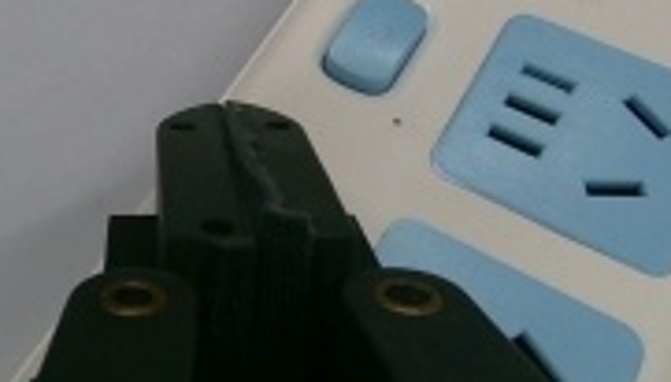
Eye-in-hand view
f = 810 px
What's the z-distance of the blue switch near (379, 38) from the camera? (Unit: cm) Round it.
It's about 13 cm away.
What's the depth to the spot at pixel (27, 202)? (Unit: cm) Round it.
I'd estimate 14 cm.
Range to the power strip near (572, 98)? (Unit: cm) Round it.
The power strip near (572, 98) sits about 13 cm away.
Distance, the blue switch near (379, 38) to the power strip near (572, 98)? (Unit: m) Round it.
I get 0.03 m.
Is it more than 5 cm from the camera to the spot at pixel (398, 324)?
yes
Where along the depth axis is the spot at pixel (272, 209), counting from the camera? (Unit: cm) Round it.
About 8 cm from the camera.
